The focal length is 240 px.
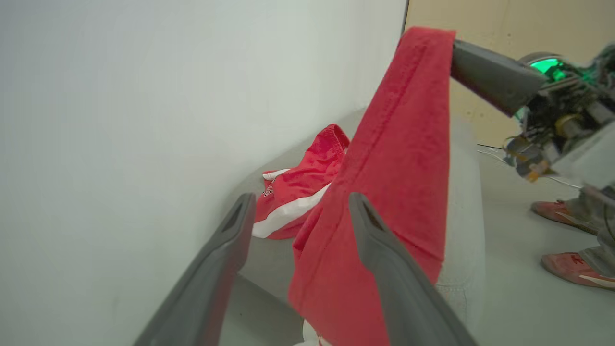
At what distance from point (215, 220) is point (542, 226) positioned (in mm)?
1553

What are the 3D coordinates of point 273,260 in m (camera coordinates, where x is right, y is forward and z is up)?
(-0.076, 0.507, -0.164)

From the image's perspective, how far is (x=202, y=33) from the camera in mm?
426

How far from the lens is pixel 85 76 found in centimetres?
31.2

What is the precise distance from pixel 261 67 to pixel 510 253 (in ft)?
4.01

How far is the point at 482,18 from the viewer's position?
1.44 meters

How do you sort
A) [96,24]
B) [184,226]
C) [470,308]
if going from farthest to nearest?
[184,226]
[470,308]
[96,24]

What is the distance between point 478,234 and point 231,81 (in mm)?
636

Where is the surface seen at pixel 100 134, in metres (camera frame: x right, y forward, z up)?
(-0.330, 0.358, 0.080)

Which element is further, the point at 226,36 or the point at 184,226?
the point at 184,226

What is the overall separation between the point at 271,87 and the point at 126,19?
1.215 feet

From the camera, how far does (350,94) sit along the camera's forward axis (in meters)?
1.18

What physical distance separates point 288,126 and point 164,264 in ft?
1.76

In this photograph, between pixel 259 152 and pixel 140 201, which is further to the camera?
pixel 259 152

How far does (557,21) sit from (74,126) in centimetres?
232.6

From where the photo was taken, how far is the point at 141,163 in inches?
16.92

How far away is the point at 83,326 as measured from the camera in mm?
418

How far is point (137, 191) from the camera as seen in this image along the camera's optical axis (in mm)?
439

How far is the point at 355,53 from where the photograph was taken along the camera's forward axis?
105.6 cm

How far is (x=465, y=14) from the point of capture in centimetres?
145.2

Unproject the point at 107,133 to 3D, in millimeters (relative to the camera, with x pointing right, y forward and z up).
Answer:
(-325, 365, 83)

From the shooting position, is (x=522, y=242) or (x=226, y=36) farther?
(x=522, y=242)

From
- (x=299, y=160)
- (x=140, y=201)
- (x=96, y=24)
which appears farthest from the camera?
(x=299, y=160)
